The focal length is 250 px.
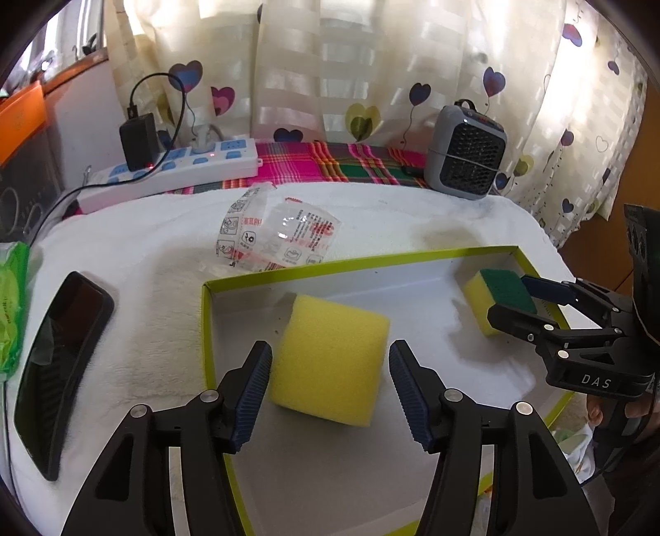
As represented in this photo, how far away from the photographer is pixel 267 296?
149 mm

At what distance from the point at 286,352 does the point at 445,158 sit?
0.313 m

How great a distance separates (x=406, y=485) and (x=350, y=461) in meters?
0.037

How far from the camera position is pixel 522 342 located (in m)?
0.173

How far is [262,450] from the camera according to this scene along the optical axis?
0.350 feet

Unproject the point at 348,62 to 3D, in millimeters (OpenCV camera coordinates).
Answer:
(28, -311, 264)

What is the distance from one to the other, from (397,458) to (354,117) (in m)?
0.431

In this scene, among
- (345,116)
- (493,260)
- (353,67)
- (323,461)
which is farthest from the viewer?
(345,116)

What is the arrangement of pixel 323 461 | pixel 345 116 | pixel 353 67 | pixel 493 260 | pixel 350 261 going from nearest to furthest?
pixel 323 461 → pixel 350 261 → pixel 493 260 → pixel 353 67 → pixel 345 116

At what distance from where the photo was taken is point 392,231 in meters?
0.236

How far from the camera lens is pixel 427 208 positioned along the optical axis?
287mm

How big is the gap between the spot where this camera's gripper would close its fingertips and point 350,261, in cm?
5.3

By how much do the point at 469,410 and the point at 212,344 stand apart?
117mm

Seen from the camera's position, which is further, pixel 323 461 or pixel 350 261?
pixel 350 261

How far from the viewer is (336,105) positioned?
12.69 inches

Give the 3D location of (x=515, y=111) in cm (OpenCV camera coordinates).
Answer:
(36.9, -33.3, 31.5)

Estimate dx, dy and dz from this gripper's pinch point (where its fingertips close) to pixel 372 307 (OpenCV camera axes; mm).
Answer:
(30, -16, 41)

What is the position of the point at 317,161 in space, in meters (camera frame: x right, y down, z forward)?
(-0.016, -0.168, 0.331)

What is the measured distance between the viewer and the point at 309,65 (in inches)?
9.98

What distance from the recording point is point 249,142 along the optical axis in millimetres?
292

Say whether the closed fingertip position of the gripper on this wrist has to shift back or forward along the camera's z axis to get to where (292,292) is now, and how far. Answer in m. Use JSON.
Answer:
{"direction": "forward", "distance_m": 0.023}

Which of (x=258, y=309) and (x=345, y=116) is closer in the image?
(x=258, y=309)

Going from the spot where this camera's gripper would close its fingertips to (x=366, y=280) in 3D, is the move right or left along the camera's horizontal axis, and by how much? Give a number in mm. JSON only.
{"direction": "right", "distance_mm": 25}

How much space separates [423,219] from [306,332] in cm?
20.5

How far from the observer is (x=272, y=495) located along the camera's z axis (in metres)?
0.092

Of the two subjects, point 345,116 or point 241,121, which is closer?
point 241,121

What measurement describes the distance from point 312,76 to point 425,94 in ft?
0.598
